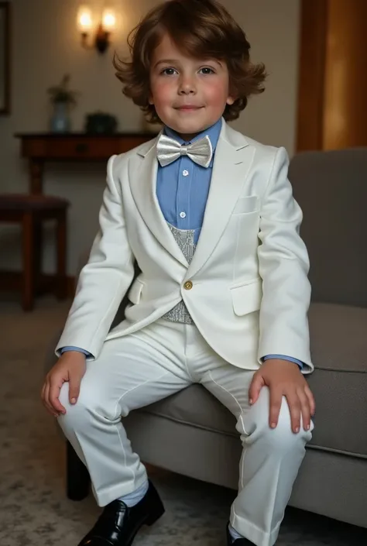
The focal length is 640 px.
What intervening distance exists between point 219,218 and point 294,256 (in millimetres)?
158

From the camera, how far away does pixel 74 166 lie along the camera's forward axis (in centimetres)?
407

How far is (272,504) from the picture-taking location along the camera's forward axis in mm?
1050

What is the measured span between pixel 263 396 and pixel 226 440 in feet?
0.65

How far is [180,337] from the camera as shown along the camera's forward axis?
1240 millimetres

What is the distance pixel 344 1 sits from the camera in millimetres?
3777

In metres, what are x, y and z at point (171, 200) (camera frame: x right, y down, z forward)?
(-0.02, -0.14, 1.28)

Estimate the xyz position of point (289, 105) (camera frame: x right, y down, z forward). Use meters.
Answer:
(0.59, -0.93, 3.58)

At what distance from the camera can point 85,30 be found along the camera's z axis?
3855 mm

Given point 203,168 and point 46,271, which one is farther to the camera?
point 46,271

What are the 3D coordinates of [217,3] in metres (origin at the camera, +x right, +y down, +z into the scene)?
(0.07, -0.56, 1.32)

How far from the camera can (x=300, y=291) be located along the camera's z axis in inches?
46.1

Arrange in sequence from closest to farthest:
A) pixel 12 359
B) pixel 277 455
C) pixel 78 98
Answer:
pixel 277 455 → pixel 12 359 → pixel 78 98

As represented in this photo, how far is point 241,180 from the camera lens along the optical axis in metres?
1.23

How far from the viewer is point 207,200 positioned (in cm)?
122

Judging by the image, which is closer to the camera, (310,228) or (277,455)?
(277,455)

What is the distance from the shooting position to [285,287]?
1160mm

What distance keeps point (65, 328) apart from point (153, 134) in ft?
7.91

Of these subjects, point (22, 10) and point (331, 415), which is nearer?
point (331, 415)

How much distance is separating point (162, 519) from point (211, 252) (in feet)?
1.94

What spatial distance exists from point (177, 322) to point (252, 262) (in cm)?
19

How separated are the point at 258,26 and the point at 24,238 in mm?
1736

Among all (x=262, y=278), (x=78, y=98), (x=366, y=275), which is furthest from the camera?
(x=78, y=98)
